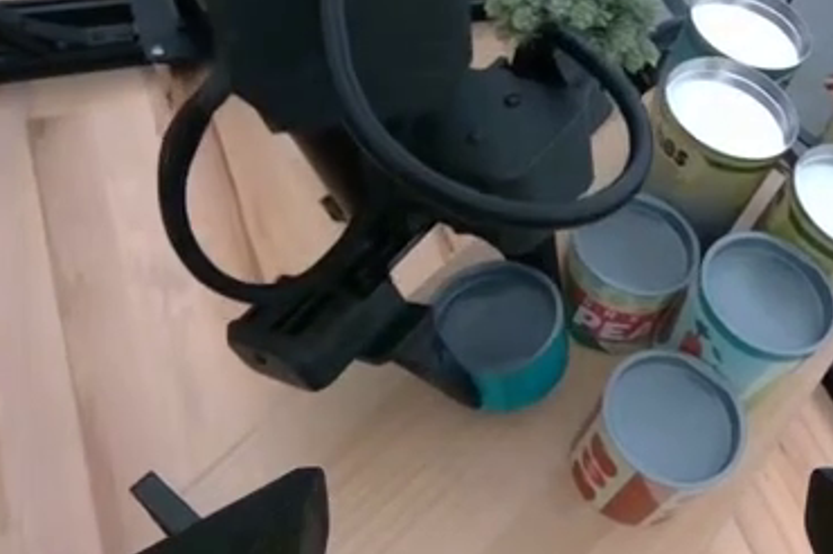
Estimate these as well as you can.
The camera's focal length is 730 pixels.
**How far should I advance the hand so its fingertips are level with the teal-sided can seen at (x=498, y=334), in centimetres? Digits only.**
22.0

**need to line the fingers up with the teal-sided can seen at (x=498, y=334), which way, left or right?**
left

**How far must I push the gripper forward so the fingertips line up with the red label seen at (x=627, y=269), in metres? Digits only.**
0.254

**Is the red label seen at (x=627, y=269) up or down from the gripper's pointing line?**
down

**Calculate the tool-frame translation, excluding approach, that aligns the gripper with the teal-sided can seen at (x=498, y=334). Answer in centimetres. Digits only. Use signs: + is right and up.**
-1.6, -4.5

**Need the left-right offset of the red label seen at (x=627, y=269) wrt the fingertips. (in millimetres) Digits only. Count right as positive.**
+46

